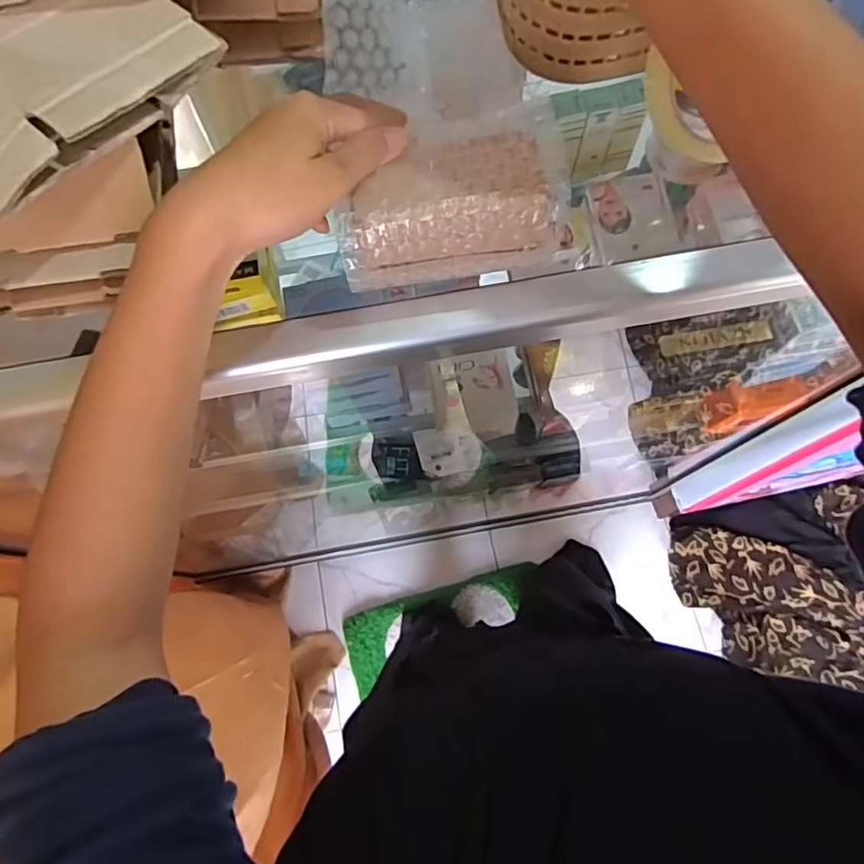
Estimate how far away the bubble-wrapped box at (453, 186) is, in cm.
32.7
